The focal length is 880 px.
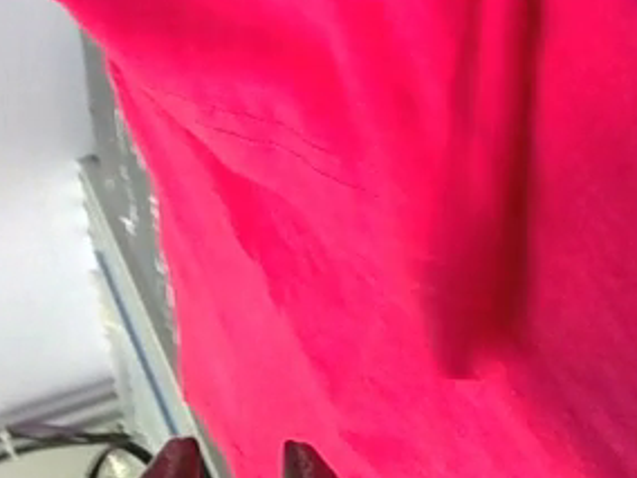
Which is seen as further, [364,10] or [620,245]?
[364,10]

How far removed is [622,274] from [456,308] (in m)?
0.034

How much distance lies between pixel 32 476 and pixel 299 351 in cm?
79.1

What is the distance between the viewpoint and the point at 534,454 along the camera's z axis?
14.6cm

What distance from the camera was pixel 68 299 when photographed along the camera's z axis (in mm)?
690

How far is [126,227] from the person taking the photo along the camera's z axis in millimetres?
485

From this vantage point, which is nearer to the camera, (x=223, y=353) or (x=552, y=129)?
(x=552, y=129)

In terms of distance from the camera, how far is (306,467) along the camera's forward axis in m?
0.119

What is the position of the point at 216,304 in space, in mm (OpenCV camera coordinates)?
(-38, 24, 322)

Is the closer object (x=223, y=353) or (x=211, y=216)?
(x=211, y=216)

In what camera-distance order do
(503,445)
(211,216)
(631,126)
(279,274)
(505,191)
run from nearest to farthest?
(631,126), (505,191), (503,445), (279,274), (211,216)

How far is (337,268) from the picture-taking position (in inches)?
8.05

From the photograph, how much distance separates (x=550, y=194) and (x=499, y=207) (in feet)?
0.035

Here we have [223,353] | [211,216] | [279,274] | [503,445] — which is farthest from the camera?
[223,353]

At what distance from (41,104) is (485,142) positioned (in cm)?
45.4

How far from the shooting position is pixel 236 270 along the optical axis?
0.280 meters

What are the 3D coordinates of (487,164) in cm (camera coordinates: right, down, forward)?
(2.5, -1.1, 13.3)

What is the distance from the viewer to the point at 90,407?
30.45 inches

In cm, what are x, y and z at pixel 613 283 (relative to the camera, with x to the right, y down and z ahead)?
(3.9, 0.6, 11.8)

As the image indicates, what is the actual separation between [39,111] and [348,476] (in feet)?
1.275

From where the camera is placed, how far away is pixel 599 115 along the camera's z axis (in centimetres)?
11.3

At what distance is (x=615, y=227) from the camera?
11.5cm
